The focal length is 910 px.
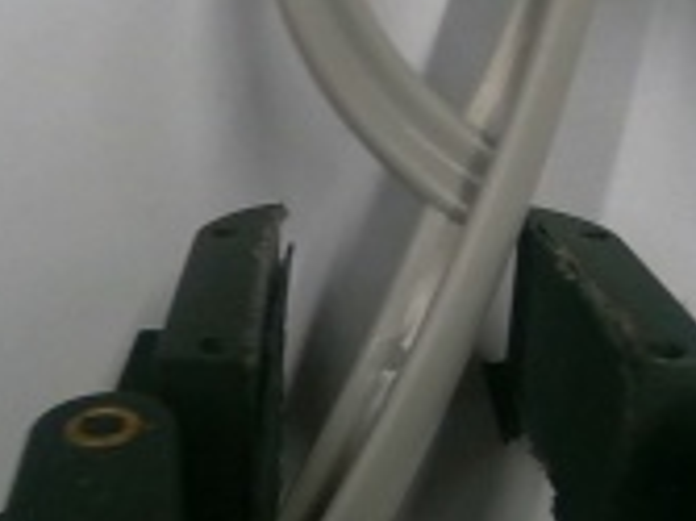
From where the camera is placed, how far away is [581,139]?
4.80 inches

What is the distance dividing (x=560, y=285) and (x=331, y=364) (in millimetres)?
29

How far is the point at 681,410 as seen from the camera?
0.07 metres

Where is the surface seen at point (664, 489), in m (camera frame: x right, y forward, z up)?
(0.025, 0.073, -0.018)

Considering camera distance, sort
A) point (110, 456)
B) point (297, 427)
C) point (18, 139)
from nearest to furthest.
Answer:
point (110, 456), point (297, 427), point (18, 139)

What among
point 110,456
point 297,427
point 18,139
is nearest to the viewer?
point 110,456

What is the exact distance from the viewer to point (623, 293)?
78 millimetres

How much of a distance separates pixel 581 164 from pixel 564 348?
4.5 cm

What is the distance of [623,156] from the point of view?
4.76 inches

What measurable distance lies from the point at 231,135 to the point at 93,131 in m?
0.02

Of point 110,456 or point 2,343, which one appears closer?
point 110,456

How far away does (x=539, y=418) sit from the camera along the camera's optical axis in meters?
0.09

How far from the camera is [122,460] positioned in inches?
2.49

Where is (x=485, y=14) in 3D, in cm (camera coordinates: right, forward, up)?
(1.9, 12.7, 3.5)

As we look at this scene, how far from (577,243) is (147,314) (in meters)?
0.06

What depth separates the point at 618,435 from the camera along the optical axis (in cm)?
7.2

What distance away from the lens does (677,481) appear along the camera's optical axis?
7.2cm

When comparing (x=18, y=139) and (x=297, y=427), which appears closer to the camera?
(x=297, y=427)

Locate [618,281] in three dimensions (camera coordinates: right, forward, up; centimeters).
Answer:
(2.4, 8.0, -0.2)

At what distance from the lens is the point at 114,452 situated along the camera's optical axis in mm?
64

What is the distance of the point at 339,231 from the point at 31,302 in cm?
4.1
